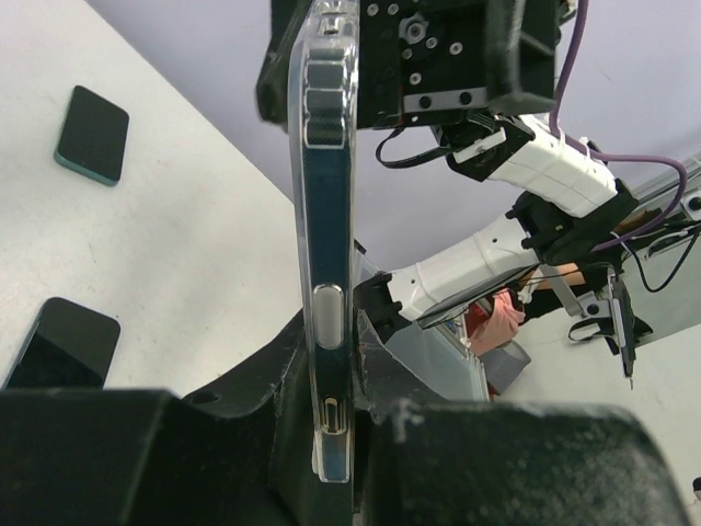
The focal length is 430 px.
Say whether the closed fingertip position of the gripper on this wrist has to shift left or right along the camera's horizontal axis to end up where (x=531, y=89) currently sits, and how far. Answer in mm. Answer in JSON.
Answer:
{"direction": "right", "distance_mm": 78}

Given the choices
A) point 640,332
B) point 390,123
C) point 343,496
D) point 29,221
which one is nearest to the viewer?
point 390,123

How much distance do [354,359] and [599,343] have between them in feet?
9.415

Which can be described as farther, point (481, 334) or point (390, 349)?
point (481, 334)

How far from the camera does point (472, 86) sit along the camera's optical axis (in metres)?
0.209

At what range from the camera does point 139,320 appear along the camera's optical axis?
1.491 ft

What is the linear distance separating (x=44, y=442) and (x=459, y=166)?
0.365 metres

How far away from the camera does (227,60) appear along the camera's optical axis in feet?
2.401

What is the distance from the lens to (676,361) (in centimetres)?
224.3

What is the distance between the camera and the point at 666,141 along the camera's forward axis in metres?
0.742

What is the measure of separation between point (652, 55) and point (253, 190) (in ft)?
2.219

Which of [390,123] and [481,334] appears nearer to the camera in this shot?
[390,123]

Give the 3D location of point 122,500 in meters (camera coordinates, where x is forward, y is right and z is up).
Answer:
(0.030, -0.016, -0.017)

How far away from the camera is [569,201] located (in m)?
0.427

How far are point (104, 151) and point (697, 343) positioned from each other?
2800mm

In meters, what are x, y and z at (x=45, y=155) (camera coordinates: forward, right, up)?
(0.466, -0.332, 0.124)

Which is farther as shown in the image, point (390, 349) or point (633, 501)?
point (390, 349)

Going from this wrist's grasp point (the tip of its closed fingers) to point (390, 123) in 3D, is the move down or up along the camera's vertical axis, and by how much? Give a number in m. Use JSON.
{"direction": "up", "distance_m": 0.091}

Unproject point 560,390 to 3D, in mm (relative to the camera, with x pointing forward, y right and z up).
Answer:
(2471, 1226, -709)

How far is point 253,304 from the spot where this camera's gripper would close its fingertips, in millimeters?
470

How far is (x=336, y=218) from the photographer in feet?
0.264

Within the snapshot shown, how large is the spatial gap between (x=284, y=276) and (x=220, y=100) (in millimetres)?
352

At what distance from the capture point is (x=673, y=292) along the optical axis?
257.1 cm

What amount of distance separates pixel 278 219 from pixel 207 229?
0.566ft

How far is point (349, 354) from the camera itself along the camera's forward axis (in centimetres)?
10.3

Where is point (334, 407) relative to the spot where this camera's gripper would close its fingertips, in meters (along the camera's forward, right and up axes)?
(-0.040, 0.002, -0.018)

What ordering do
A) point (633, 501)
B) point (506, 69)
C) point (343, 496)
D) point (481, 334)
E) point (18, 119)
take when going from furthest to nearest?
point (481, 334) > point (343, 496) > point (18, 119) > point (506, 69) > point (633, 501)
